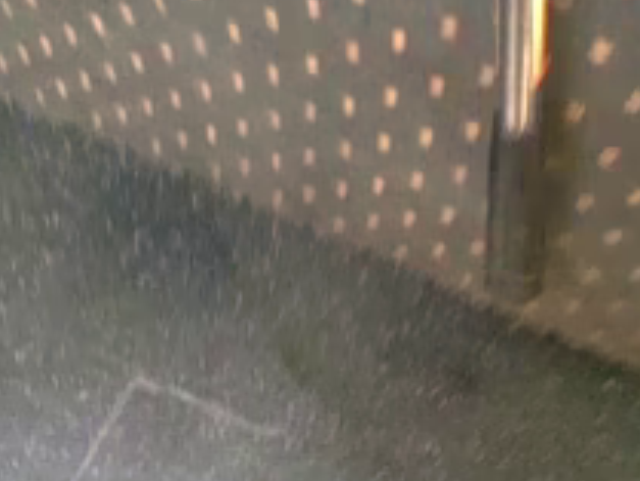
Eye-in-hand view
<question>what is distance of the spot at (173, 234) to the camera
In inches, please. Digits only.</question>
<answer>15.5</answer>
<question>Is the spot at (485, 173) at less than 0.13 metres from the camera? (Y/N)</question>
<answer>N.</answer>
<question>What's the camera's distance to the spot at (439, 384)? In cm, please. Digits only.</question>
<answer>36.6</answer>
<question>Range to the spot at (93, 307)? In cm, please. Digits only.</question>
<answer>38.7</answer>
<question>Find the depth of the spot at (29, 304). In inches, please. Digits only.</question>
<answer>15.3</answer>
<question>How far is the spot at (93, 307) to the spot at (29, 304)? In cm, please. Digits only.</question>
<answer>2.4</answer>
